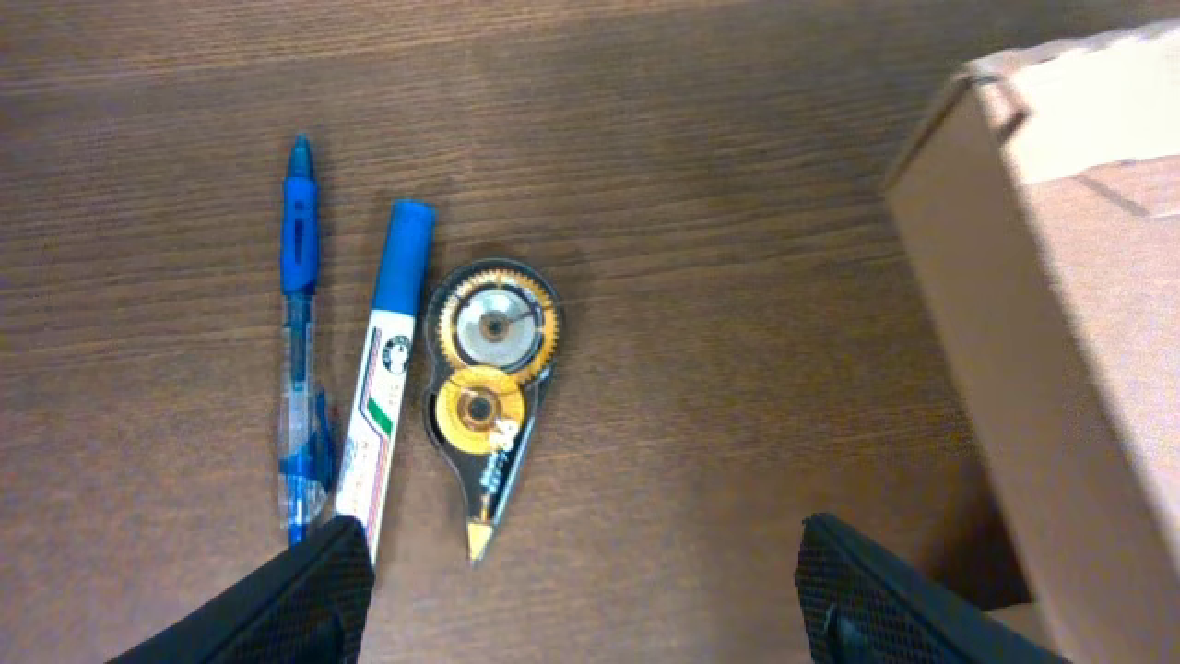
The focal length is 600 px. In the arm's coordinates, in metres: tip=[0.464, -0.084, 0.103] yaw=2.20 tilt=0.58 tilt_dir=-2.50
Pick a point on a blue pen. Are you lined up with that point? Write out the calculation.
Blue pen: at (305, 436)
Spot straight below the gripper: (591, 470)
Offset right in the picture ≈ -0.096 m
Offset up in the picture ≈ 0.011 m
Picture right, in the arm's axes = (cos(yaw), sin(yaw)) = (cos(2.20), sin(2.20)) = (-0.589, 0.808)
Picture up, in the arm's axes = (-sin(yaw), cos(yaw)) = (-0.808, -0.589)
Move = offset right × picture right + offset up × picture up = -0.096 × (-0.589, 0.808) + 0.011 × (-0.808, -0.589) = (0.048, -0.084) m
Target = tip + move = (0.464, -0.084) + (0.048, -0.084) = (0.512, -0.168) m
Distance to move = √(0.048² + (-0.084)²) = 0.097 m
Lined up (within 0.02 m)? 0.097 ≥ 0.02, so no
